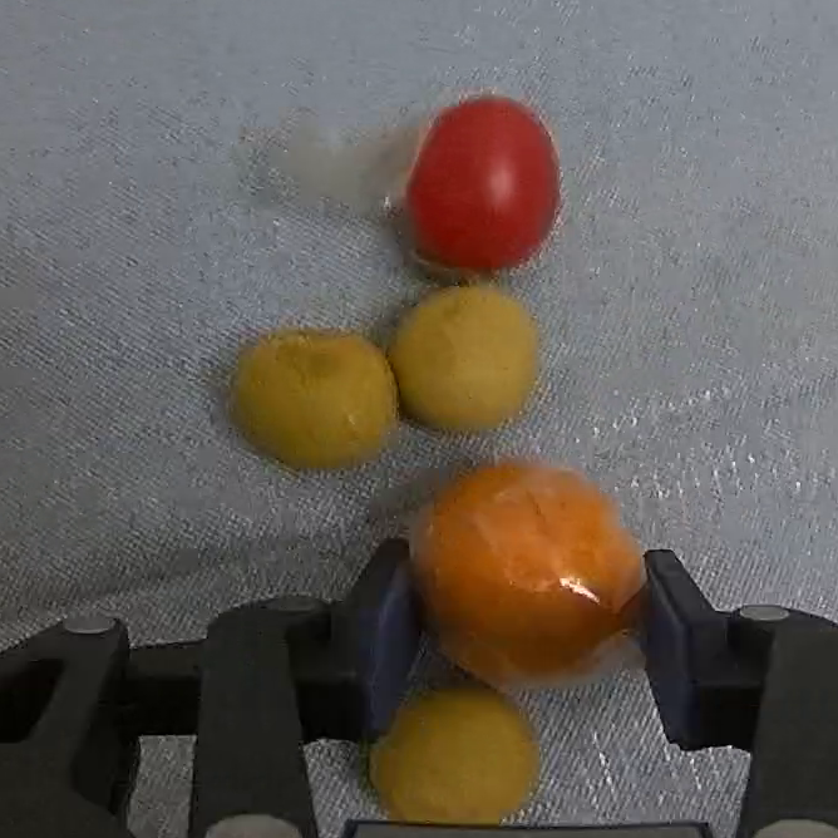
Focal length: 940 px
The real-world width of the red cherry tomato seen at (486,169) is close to 2.8 centimetres.
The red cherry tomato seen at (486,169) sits 16.5 centimetres from the camera.
